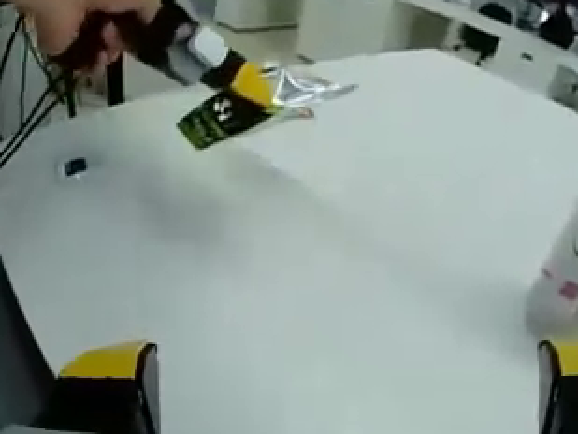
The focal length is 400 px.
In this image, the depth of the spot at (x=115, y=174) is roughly 14.0 in.
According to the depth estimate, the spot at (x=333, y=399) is 8.6 in from the camera.
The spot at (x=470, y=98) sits 28.1 in from the camera.
